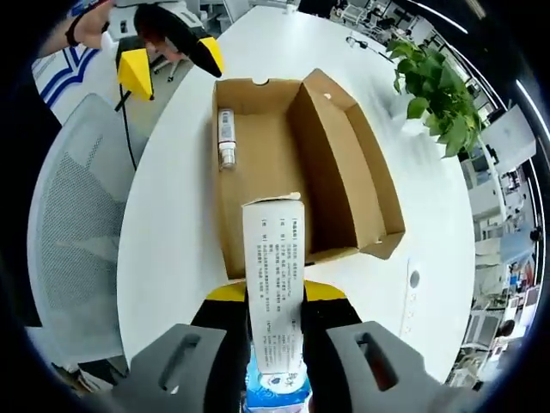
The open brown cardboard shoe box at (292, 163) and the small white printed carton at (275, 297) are 10 inches apart.
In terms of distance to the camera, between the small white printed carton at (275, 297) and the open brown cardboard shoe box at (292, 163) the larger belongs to the open brown cardboard shoe box.
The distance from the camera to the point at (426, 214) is 14 inches.
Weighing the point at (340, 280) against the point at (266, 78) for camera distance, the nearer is the point at (340, 280).
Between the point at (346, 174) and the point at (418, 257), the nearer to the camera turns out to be the point at (346, 174).
